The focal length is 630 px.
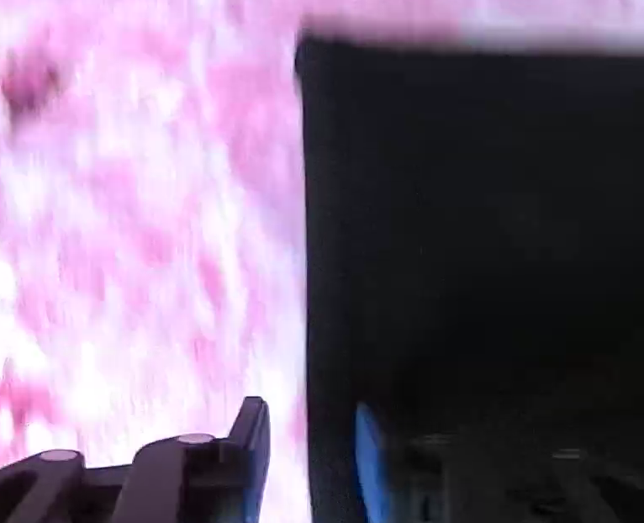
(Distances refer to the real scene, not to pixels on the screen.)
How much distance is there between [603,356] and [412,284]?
6.9 centimetres

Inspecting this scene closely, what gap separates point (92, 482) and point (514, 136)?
0.672 ft

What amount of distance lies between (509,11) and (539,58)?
7.0 cm

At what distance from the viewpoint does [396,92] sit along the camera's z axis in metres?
0.25

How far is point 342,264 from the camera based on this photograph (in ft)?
0.71

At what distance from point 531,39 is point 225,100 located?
159 millimetres

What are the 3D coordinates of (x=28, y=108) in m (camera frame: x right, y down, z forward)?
(-0.144, -0.075, 0.281)

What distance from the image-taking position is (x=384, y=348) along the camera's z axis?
20.1 cm

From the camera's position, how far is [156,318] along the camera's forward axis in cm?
21.7

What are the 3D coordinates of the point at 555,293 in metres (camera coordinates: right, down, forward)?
(0.080, 0.011, 0.207)

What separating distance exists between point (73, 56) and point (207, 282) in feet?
0.54

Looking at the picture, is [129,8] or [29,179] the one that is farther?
[129,8]

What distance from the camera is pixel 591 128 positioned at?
24.1 centimetres

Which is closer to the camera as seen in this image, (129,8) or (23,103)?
(23,103)

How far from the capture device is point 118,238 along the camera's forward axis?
23.6 cm

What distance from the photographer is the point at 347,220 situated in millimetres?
226

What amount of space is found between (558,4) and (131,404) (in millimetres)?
299

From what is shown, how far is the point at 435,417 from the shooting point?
0.19m

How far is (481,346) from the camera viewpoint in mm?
198

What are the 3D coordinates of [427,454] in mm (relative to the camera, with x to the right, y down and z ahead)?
(18, 33, 103)

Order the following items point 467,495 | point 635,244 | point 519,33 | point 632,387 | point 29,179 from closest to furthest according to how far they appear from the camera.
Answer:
point 467,495 < point 632,387 < point 635,244 < point 29,179 < point 519,33

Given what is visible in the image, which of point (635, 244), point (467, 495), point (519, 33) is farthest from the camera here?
point (519, 33)

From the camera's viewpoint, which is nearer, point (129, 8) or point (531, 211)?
point (531, 211)
